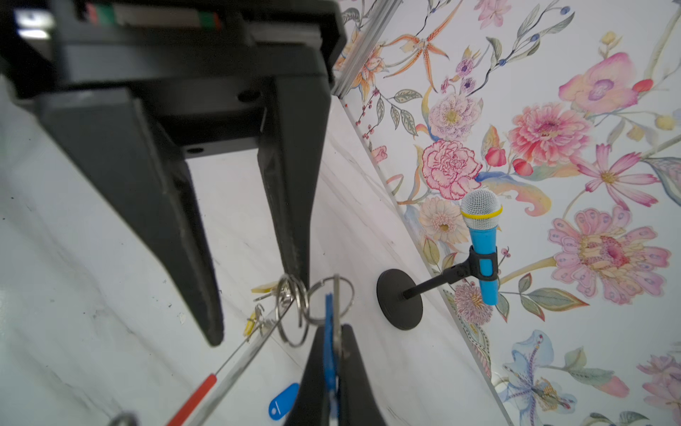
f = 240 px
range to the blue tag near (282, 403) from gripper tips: 30.4 centimeters
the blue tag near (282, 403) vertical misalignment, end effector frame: down by 27.7 centimeters
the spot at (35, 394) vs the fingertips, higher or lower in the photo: lower
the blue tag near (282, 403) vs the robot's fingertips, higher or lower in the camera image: lower
